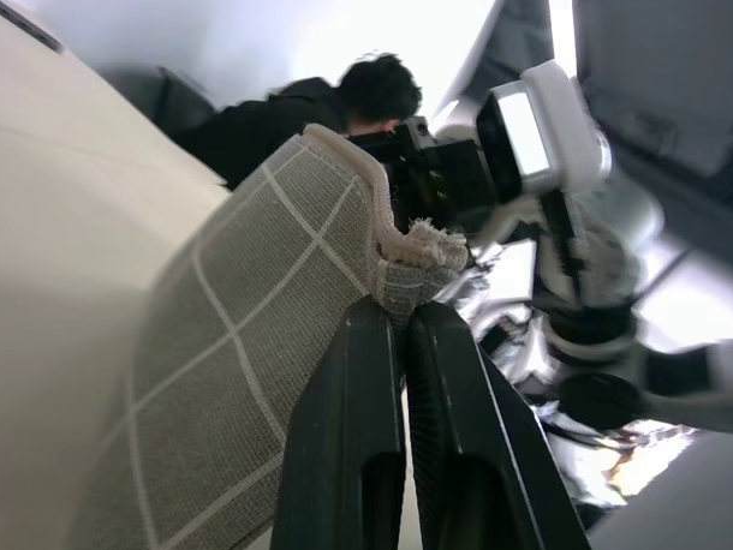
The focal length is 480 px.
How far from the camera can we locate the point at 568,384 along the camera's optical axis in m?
0.353

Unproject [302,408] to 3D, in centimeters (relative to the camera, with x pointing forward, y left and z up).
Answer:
(6.5, 0.9, -1.9)

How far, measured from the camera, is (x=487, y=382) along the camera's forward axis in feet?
0.224

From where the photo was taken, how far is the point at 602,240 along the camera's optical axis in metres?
0.270

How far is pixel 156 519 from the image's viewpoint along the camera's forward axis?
109 millimetres

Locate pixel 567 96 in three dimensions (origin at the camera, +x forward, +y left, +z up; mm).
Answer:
(173, -73, 65)

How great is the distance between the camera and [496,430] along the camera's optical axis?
2.41 inches

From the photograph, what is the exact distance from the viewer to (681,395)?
34.5cm

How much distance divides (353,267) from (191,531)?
68 mm

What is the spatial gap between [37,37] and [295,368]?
75.7 centimetres

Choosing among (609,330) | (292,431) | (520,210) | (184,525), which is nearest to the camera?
(292,431)

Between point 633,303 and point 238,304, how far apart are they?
26.7 cm

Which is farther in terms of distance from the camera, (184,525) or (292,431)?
(184,525)

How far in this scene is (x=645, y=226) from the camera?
0.273 m

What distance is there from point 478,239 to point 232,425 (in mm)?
155

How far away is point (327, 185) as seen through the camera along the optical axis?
0.137 m

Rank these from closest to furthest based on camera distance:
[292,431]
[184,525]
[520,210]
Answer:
[292,431], [184,525], [520,210]

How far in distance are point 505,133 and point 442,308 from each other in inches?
4.82

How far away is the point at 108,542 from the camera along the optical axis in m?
0.117

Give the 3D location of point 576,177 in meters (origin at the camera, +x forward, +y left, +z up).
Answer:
(0.171, -0.075, 0.035)

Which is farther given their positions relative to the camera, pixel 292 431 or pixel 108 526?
pixel 108 526

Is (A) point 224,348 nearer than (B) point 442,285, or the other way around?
(B) point 442,285

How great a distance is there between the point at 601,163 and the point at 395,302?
0.121 meters
